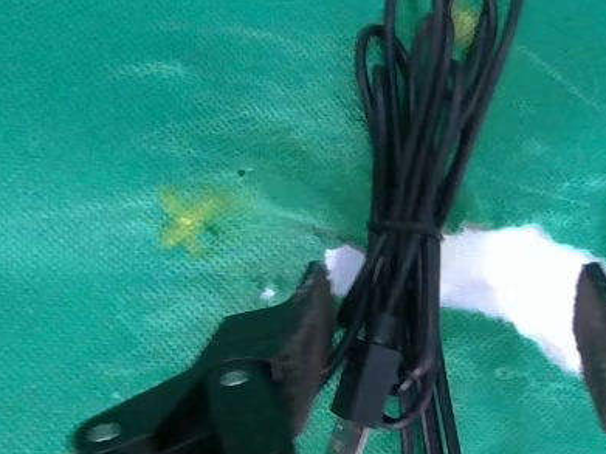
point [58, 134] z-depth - 15.0 cm.
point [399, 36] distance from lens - 15.9 cm.
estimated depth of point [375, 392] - 13.8 cm.
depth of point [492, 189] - 15.9 cm.
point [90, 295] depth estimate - 14.8 cm.
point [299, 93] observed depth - 15.6 cm.
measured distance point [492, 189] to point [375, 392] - 5.7 cm.
